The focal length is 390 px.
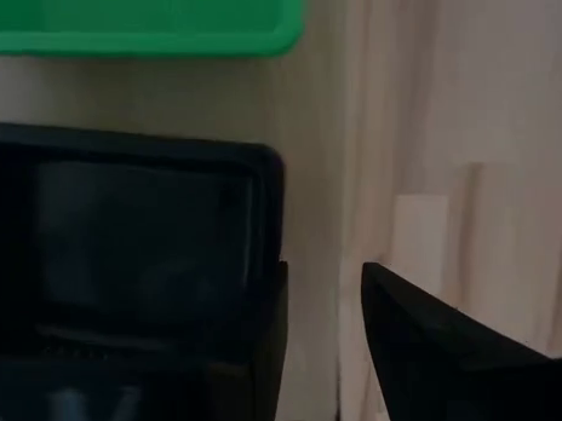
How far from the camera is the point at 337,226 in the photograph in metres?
0.320

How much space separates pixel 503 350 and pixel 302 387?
0.330 m

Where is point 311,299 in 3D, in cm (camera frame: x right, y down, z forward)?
(2.7, 7.7, 33.7)

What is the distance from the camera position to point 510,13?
0.889ft

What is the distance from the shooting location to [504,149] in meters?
0.292

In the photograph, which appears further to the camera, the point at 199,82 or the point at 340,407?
the point at 340,407

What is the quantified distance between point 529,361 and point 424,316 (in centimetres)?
1.8

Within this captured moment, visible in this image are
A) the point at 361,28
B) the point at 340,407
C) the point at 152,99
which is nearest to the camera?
the point at 361,28

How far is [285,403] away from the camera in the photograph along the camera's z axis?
14.35 inches

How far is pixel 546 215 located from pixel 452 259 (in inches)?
3.13

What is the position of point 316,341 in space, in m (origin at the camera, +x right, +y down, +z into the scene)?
(0.032, 0.117, 0.346)

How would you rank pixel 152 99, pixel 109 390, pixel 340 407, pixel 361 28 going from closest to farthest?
pixel 109 390 → pixel 361 28 → pixel 152 99 → pixel 340 407

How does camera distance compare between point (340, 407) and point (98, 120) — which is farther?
point (340, 407)

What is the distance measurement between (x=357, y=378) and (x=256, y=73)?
0.276m

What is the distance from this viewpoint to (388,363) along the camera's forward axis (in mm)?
85

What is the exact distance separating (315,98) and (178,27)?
0.380 feet

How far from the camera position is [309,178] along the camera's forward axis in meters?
0.314

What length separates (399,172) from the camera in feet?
1.000

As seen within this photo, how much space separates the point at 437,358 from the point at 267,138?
0.264 meters

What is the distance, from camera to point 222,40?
0.097 meters

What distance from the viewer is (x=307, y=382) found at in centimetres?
35.7

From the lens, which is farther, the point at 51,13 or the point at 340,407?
the point at 340,407

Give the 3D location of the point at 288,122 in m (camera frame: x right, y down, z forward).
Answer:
(0.007, -0.068, 0.306)
